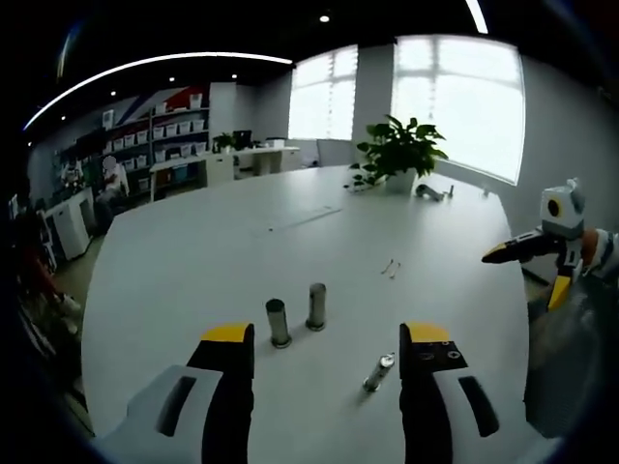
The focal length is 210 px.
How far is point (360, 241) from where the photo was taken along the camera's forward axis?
456 millimetres

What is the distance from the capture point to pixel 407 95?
2.044m

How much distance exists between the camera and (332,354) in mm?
210

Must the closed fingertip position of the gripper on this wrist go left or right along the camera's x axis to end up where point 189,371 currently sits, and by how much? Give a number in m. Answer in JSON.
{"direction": "left", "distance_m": 0.056}

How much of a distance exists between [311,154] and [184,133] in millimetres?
3067

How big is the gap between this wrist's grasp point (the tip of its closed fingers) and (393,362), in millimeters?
76

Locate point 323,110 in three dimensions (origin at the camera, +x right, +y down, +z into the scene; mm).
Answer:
(8, -2265, 3201)

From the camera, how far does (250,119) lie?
15.142 feet

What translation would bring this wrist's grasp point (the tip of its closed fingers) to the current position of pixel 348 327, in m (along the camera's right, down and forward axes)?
(0.030, 0.060, 0.132)

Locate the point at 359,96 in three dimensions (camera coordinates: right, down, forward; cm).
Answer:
(54.0, -208.8, 250.4)

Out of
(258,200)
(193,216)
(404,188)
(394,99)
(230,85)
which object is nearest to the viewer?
(193,216)

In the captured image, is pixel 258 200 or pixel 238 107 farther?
pixel 238 107

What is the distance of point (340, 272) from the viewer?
0.353 meters

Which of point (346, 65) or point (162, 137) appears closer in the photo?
point (346, 65)

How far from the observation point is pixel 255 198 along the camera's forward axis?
0.689m

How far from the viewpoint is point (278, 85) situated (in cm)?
378.5

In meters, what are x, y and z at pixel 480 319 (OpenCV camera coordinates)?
(0.256, 0.136, 0.240)

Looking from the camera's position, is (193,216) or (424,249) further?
(193,216)

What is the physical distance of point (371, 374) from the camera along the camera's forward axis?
157 mm

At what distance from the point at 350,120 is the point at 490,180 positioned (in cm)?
226.3

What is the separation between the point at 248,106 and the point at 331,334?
587.5 cm

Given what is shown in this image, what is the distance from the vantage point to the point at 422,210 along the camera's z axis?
685 mm

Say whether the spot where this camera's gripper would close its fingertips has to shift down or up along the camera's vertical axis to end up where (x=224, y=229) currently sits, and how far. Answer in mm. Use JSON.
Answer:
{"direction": "up", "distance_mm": 75}

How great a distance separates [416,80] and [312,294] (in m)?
2.912

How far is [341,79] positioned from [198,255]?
3.597 m

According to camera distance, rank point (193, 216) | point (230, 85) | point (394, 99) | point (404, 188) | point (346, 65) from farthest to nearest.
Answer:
1. point (230, 85)
2. point (346, 65)
3. point (394, 99)
4. point (404, 188)
5. point (193, 216)

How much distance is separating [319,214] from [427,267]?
0.331m
